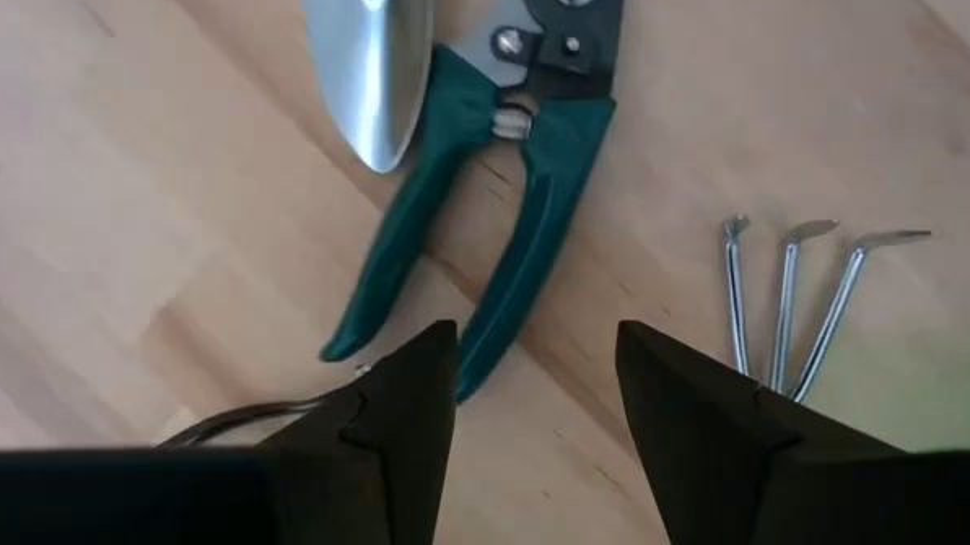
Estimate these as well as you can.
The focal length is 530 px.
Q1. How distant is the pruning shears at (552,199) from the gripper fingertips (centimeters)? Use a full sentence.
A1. The gap from the gripper tips to the pruning shears at (552,199) is around 4.4 cm.

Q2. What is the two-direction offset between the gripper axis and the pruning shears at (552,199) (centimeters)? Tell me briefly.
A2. Move 0.5 cm to the right and 2.3 cm up.

